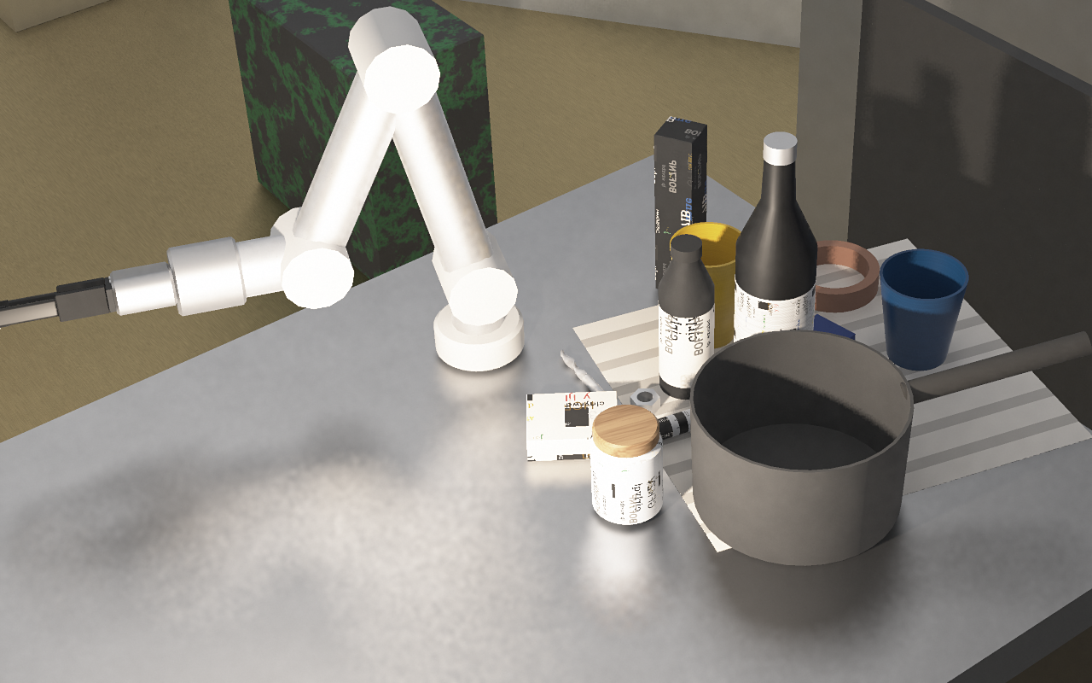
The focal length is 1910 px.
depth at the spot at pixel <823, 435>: 1.8 meters
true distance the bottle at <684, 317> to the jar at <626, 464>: 0.2 meters
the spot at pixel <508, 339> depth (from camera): 1.9 meters
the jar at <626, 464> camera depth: 1.7 meters
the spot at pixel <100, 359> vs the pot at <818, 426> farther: The spot at pixel <100, 359>
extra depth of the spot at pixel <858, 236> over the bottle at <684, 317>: 0.7 meters
